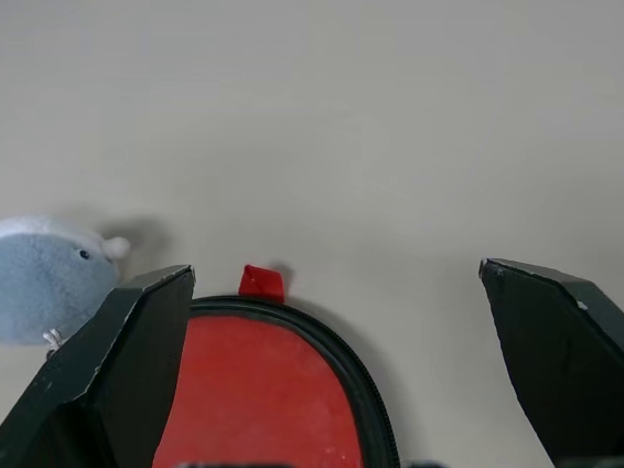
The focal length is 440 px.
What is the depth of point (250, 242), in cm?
25.4
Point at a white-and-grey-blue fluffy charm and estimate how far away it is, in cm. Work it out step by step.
Pixel: (34, 276)
Edge pixels: (11, 343), (49, 216)
Span in the image = sqrt((49 - 11)^2 + (343 - 216)^2) = 133 px
True span: about 6.5 cm
Distance = focal length * true span / span in the image = 440 * 6.5 / 133 = 21.5 cm
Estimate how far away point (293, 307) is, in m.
0.223
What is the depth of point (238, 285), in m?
0.238
